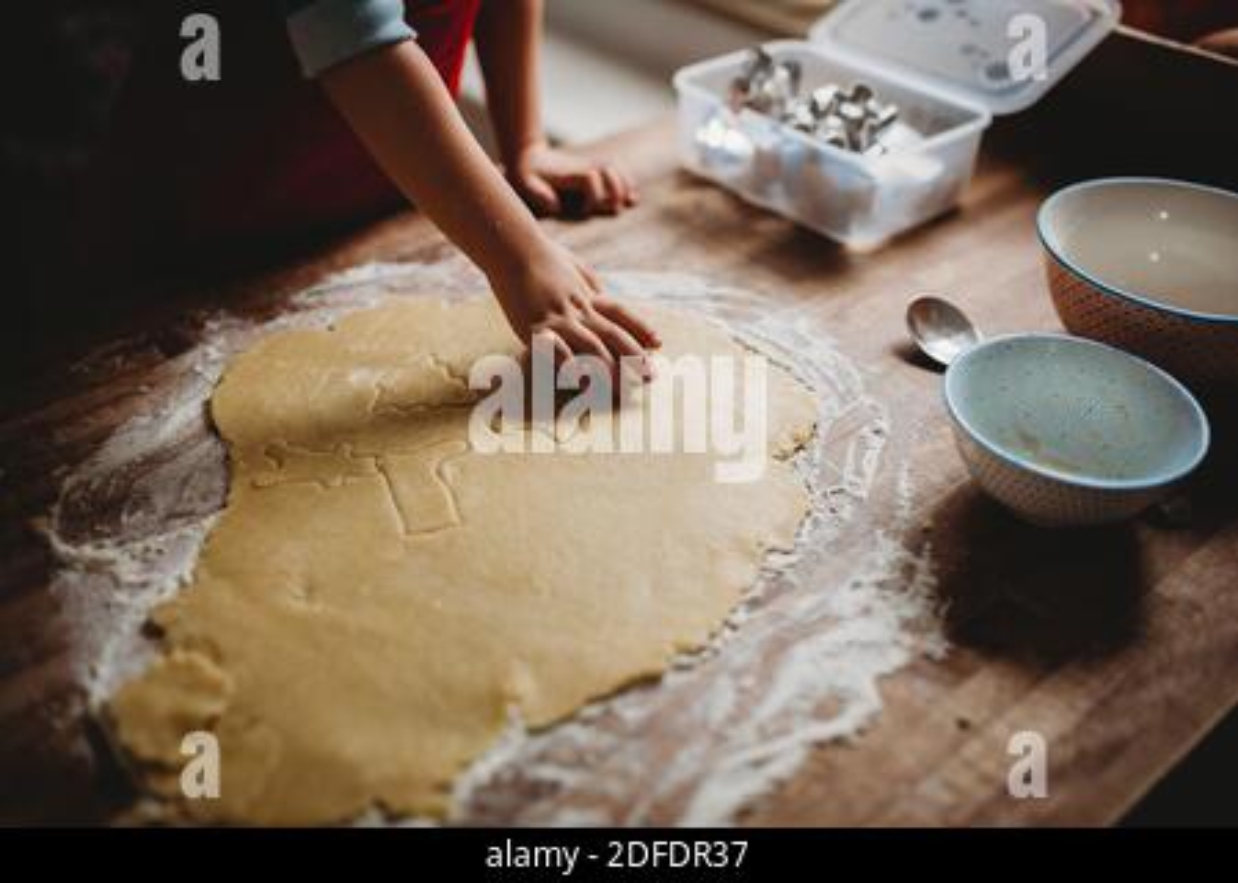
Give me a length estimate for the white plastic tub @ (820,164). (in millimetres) 187 mm
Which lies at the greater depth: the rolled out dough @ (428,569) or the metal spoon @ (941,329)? the metal spoon
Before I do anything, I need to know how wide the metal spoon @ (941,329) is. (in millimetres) 32 mm
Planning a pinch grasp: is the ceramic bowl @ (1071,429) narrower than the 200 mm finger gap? yes
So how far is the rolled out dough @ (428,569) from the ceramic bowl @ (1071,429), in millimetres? 329 mm
